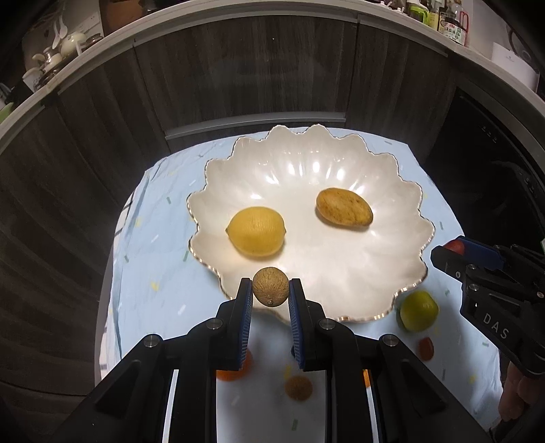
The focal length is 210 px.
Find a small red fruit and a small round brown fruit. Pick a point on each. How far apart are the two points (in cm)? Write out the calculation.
Small red fruit: at (426, 348), depth ≈ 16.3 cm
Small round brown fruit: at (271, 287), depth ≈ 11.1 cm
Gap in the image plane ≈ 20.6 cm
Depth gap = 16.3 - 11.1 = 5.2 cm
Distance = sqrt(gap in the image plane^2 + depth gap^2) = sqrt(20.6^2 + 5.2^2) = 21.2 cm
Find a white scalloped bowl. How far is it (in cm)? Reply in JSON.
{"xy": [344, 269], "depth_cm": 23.2}
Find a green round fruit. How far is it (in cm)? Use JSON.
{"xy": [419, 311], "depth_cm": 16.6}
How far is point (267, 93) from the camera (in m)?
0.494
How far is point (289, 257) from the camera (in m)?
0.245
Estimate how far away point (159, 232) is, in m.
0.273
